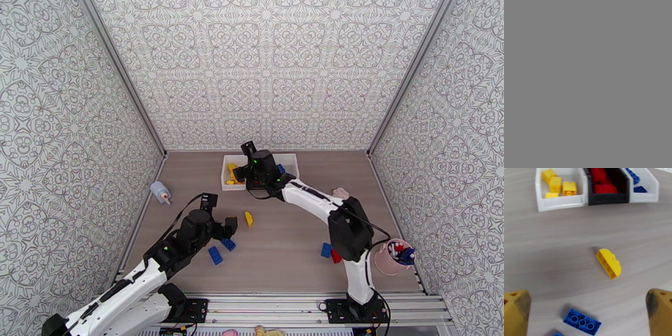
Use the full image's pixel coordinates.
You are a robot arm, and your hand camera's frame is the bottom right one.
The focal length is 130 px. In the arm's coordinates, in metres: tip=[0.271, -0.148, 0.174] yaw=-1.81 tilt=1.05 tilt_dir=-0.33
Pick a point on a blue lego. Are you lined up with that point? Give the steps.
Blue lego: at (582, 321)
Where the gripper would land, going straight down: (572, 305)
Offset right in the picture ≈ 0.018 m
Offset up in the picture ≈ -0.033 m
Picture right, in the arm's axes = (cos(yaw), sin(yaw)) = (cos(-1.81), sin(-1.81)) = (-0.237, -0.972)
Picture up, in the arm's axes = (-sin(yaw), cos(yaw)) = (0.972, -0.237)
Move = offset right × picture right + offset up × picture up = 0.018 × (-0.237, -0.972) + (-0.033) × (0.972, -0.237) = (-0.036, -0.010) m
Target = tip + move = (0.271, -0.148) + (-0.036, -0.010) = (0.235, -0.158) m
Distance to move = √((-0.036)² + (-0.010)²) = 0.037 m
Lined up (within 0.02 m)? 0.037 ≥ 0.02, so no
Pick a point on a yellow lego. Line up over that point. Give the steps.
Yellow lego: at (608, 262)
Where the gripper would land, going straight down: (572, 305)
Offset right in the picture ≈ 0.066 m
Offset up in the picture ≈ 0.082 m
Picture right, in the arm's axes = (cos(yaw), sin(yaw)) = (cos(-1.81), sin(-1.81)) = (-0.237, -0.972)
Picture up, in the arm's axes = (-sin(yaw), cos(yaw)) = (0.972, -0.237)
Move = offset right × picture right + offset up × picture up = 0.066 × (-0.237, -0.972) + 0.082 × (0.972, -0.237) = (0.064, -0.084) m
Target = tip + move = (0.271, -0.148) + (0.064, -0.084) = (0.335, -0.232) m
Distance to move = √(0.064² + (-0.084)²) = 0.106 m
Lined up already (within 0.02 m)? 0.106 ≥ 0.02, so no
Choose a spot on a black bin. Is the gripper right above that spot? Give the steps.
Black bin: at (608, 199)
Where the gripper would land, going straight down: (572, 305)
Offset right in the picture ≈ 0.076 m
Offset up in the picture ≈ 0.248 m
Picture right, in the arm's axes = (cos(yaw), sin(yaw)) = (cos(-1.81), sin(-1.81)) = (-0.237, -0.972)
Picture up, in the arm's axes = (-sin(yaw), cos(yaw)) = (0.972, -0.237)
Move = offset right × picture right + offset up × picture up = 0.076 × (-0.237, -0.972) + 0.248 × (0.972, -0.237) = (0.223, -0.133) m
Target = tip + move = (0.271, -0.148) + (0.223, -0.133) = (0.494, -0.281) m
Distance to move = √(0.223² + (-0.133)²) = 0.260 m
Lined up (within 0.02 m)? 0.260 ≥ 0.02, so no
